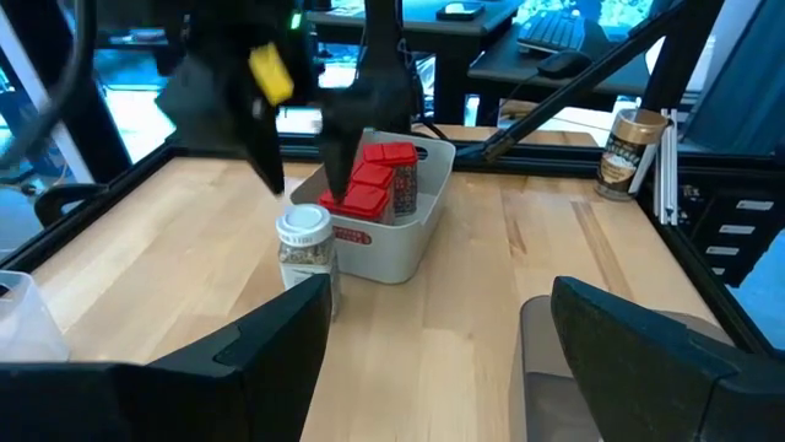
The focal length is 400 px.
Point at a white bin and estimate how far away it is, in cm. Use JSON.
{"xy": [380, 257], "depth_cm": 39.0}
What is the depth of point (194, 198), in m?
0.550
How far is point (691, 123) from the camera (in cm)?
265.3
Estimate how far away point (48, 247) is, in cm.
45.2
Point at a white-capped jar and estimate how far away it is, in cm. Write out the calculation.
Location: (303, 225)
Endpoints: (280, 265), (336, 258)
Span in the image = √((336 − 280)² + (265 − 258)²) = 56 px
Actual span ≈ 4.7 cm
Distance = focal length × actual span ÷ span in the image = 400 × 4.7 ÷ 56 = 33.6 cm
